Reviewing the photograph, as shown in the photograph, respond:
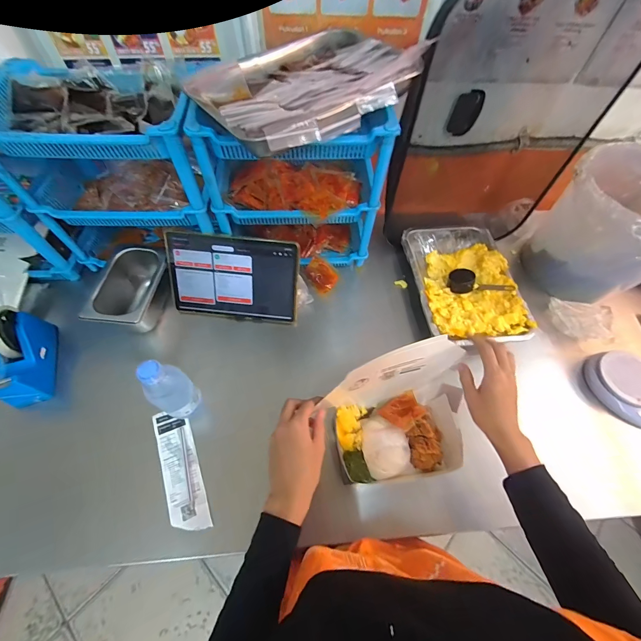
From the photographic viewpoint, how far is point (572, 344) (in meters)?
0.646

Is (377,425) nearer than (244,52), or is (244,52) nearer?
(377,425)

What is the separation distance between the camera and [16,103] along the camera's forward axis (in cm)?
48.0

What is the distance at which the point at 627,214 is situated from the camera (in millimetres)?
489

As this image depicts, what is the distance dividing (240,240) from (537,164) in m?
0.730

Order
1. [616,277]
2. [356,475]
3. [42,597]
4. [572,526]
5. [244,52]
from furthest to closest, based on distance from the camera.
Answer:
[42,597] > [616,277] > [244,52] > [356,475] > [572,526]

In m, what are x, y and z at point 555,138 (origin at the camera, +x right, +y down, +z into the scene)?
(0.516, -0.401, 0.675)

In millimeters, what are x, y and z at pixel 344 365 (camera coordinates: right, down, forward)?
(54, 101, 692)

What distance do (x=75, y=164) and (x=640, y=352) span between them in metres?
1.236

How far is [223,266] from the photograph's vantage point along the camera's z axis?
59.6 cm

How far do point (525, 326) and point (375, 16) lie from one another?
0.615 meters

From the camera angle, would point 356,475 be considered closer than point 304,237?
Yes

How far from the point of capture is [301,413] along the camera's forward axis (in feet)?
1.333

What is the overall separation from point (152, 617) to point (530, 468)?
1291 millimetres

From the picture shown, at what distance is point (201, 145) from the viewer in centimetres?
43.8

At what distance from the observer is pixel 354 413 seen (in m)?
0.528

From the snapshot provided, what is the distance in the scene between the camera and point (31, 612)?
1000 millimetres

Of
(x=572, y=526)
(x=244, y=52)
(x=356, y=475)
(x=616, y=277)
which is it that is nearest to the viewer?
(x=572, y=526)

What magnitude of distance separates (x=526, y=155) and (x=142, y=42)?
2.700 ft

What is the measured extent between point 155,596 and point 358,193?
1.403m

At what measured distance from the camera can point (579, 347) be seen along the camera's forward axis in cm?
63.9

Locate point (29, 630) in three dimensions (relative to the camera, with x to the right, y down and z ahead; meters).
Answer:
(-0.936, 0.997, 0.989)

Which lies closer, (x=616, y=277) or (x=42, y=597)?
(x=616, y=277)
